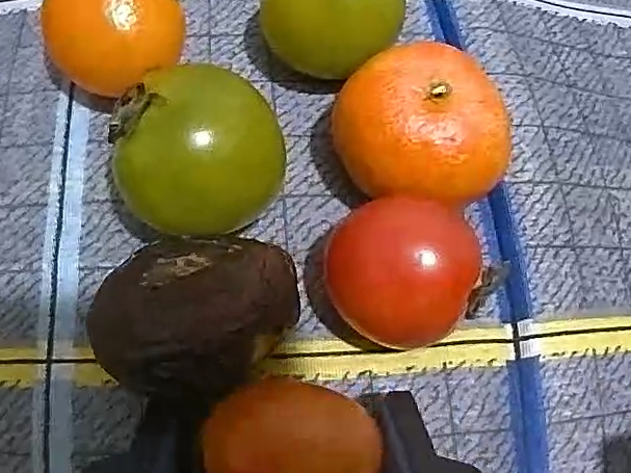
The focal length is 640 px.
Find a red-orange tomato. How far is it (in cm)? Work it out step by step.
Position in the image: (400, 265)
Endpoints: (328, 239), (468, 297)
Apparent size = √((468 − 328)² + (297 − 239)²) = 152 px
Actual size ≈ 2.9 cm
Distance from the camera = focal length × actual size / apparent size = 640 × 2.9 / 152 = 12.2 cm
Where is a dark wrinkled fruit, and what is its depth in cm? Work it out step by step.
Position in the image: (192, 313)
Endpoints: (86, 317), (297, 317)
Apparent size = 297 − 86 = 211 px
Actual size ≈ 3.9 cm
Distance from the camera = focal length × actual size / apparent size = 640 × 3.9 / 211 = 11.8 cm
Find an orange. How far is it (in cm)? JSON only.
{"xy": [290, 453], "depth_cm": 10.1}
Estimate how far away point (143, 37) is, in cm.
13.8
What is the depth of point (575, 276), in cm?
14.5
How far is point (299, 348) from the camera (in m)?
0.13
